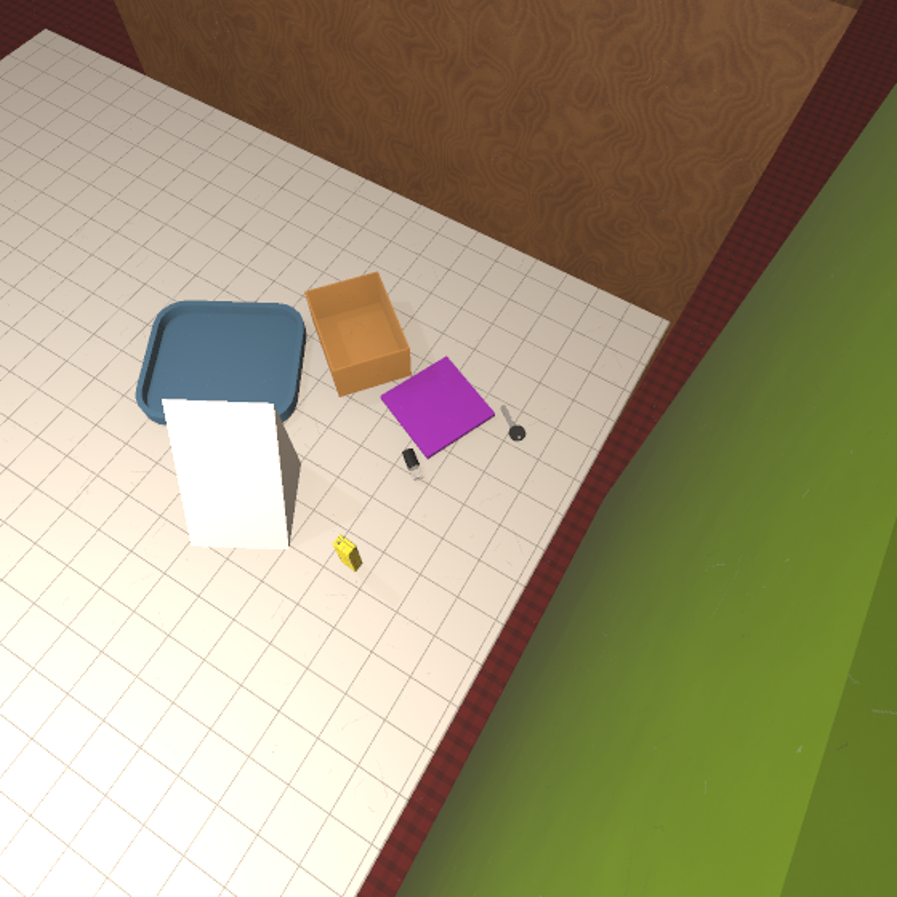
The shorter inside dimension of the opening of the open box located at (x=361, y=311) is 9 centimeters.
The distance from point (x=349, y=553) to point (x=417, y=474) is 14 centimeters.
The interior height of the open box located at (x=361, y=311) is 6 centimeters.
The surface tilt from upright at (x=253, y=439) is 36°.
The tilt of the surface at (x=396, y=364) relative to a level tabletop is 90°.
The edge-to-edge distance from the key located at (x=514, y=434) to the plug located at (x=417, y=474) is 11 centimeters.
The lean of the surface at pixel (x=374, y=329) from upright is 90°.
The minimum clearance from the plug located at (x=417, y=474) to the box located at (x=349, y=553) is 11 centimeters.
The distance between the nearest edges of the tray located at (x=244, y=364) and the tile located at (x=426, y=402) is 10 centimeters.
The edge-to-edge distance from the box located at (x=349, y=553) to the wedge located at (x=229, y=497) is 6 centimeters.
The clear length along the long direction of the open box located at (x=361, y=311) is 12 centimeters.
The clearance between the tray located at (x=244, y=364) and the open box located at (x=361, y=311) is 1 centimeter.
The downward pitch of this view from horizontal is 65°.
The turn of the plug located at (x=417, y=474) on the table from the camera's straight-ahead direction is 25°.
